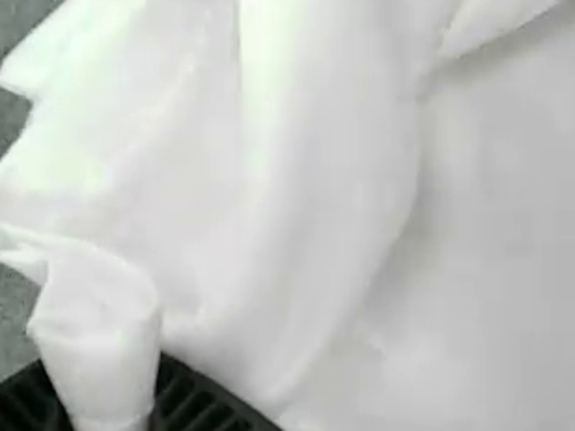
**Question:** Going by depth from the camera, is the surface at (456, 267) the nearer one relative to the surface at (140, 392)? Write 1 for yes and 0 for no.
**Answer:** 0

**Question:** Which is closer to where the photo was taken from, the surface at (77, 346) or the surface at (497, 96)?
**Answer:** The surface at (77, 346)

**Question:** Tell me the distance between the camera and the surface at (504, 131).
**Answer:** 14.3 centimeters

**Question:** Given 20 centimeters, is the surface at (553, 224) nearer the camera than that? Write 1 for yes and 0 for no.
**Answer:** 1

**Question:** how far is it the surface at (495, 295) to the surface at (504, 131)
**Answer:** 2.8 centimeters

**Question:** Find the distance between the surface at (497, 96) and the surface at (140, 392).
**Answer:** 7.3 centimeters

